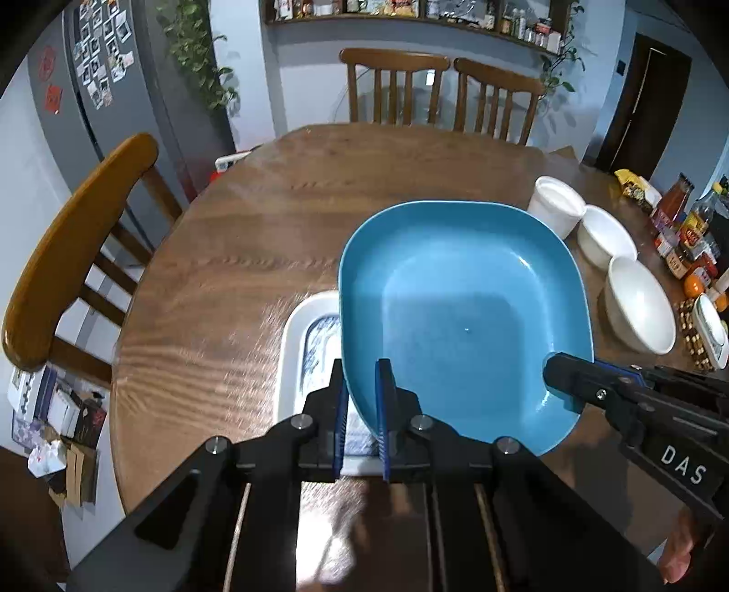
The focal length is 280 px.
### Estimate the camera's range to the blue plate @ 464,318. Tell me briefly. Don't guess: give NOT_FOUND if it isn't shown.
0.138 metres.

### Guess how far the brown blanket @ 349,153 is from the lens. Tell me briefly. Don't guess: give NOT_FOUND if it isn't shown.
NOT_FOUND

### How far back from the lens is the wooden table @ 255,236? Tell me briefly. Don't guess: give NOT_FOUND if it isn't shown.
Close to 0.316 metres.

